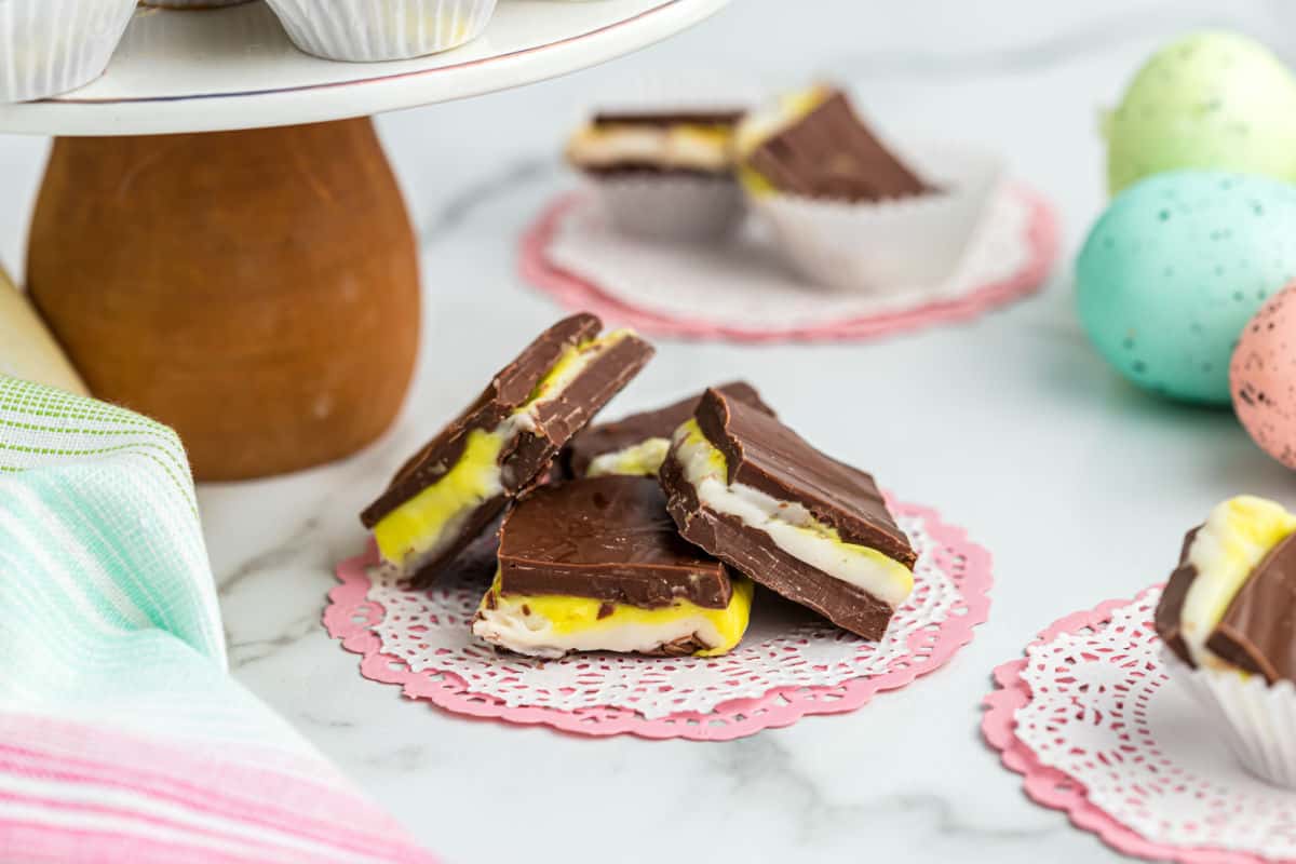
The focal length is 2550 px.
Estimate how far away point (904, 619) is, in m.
0.443
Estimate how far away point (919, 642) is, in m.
0.436
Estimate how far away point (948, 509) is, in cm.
49.0
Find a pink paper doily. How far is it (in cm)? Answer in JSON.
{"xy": [656, 679], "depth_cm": 42.7}
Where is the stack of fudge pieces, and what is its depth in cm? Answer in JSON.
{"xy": [636, 512], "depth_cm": 44.0}
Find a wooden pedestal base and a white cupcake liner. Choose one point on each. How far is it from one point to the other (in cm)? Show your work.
Wooden pedestal base: at (233, 286), depth ≈ 48.8 cm
White cupcake liner: at (888, 226), depth ≈ 58.9 cm
Offset in the image plane ≈ 13.6 cm
Depth offset = 58.9 − 48.8 = 10.1 cm
Straight-line distance = √(offset in the image plane² + depth offset²) = √(13.6² + 10.1²) = 16.9 cm
